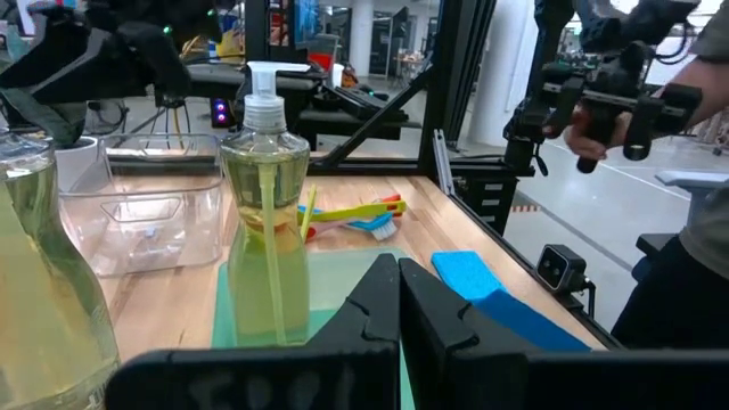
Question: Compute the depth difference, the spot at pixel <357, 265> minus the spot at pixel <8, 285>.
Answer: 261 mm

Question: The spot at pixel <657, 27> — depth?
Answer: 417 mm

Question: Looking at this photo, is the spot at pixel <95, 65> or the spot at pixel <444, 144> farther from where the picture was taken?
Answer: the spot at pixel <444, 144>

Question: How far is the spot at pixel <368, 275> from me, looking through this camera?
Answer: 90 mm

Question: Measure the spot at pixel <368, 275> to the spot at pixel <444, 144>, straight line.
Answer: 743 mm

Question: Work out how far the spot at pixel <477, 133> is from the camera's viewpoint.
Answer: 4259 mm

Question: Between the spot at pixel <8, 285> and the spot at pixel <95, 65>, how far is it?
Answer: 178 mm

